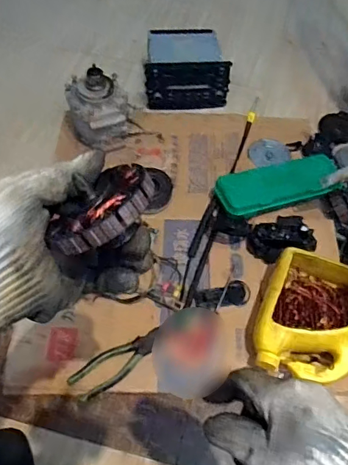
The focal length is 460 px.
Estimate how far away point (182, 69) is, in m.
1.145
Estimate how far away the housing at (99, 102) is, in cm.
105.7
